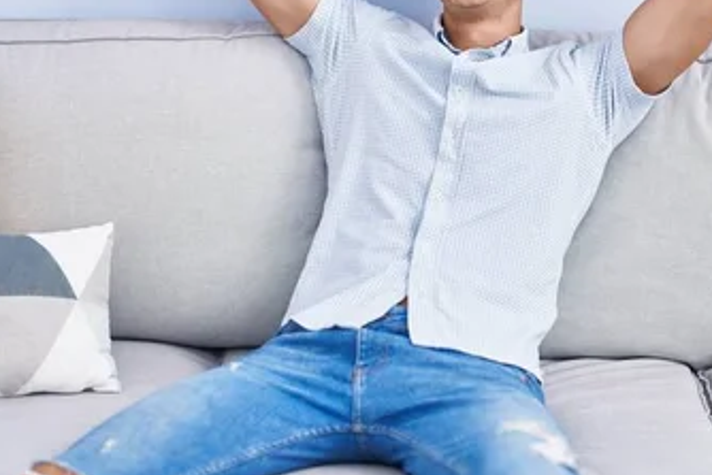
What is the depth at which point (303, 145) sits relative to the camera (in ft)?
6.19

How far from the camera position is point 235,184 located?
6.16ft

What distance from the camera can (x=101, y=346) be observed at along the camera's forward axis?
1.73 meters

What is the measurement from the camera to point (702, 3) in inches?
68.0

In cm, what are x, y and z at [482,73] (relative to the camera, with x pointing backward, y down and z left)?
(-176, -25, -19)

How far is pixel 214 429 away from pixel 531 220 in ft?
1.83

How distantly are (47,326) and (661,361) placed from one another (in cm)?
94

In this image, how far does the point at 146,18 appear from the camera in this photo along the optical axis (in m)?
2.12

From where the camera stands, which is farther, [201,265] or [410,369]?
[201,265]

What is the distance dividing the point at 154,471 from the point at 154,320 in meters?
0.54

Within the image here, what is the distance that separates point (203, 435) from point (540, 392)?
494mm

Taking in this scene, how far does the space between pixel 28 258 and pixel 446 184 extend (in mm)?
621

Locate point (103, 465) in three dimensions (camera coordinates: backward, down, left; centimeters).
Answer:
(-140, 27, 30)

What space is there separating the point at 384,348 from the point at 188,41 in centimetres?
65

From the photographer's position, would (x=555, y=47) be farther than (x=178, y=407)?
Yes

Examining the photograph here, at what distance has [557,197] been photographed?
1.72m

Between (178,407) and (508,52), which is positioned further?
(508,52)

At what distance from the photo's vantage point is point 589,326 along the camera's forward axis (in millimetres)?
1849

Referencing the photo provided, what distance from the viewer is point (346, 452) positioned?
5.02 feet

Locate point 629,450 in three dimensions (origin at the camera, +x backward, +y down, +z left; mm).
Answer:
(-1522, 274, -353)

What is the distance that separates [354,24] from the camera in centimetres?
185
